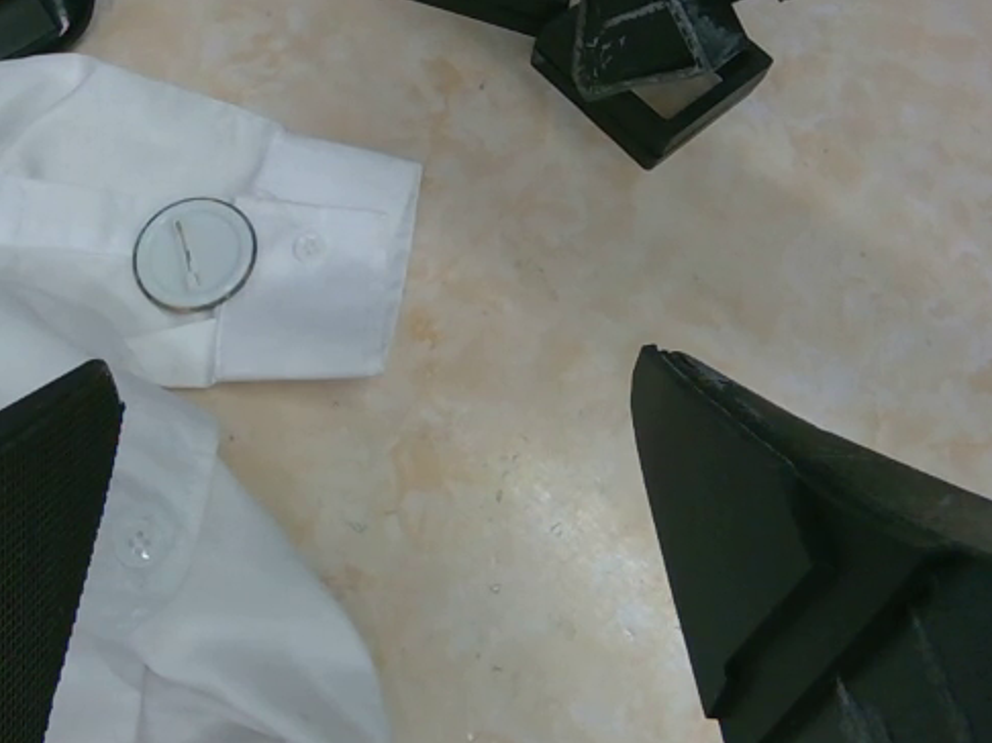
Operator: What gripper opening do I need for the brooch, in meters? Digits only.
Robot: 0.043
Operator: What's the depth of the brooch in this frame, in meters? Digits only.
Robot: 0.307
